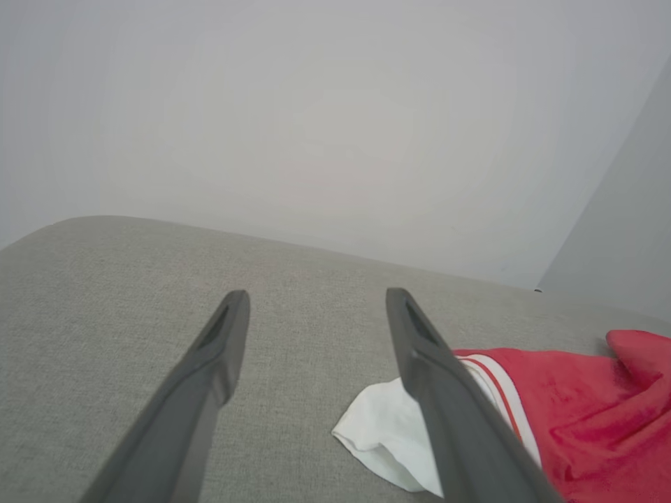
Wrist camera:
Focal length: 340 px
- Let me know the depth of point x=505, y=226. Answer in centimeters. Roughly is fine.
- 74 centimeters
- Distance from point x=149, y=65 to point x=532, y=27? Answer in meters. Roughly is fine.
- 0.64 meters
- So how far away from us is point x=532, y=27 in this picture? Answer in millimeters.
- 560 millimeters
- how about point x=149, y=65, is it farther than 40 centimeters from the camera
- yes
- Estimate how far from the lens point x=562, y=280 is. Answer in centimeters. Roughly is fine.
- 89 centimeters
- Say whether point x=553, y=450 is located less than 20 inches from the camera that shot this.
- yes
